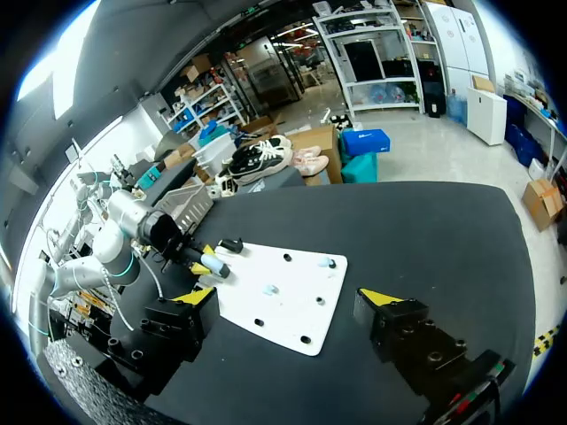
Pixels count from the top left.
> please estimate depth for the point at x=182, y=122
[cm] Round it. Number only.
358
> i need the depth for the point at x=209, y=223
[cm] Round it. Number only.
53
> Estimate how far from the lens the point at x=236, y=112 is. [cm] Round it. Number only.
303
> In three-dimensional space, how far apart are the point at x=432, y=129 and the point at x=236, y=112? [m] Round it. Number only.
3.27
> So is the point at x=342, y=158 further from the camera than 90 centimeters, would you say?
Yes.
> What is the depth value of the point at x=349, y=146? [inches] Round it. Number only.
45
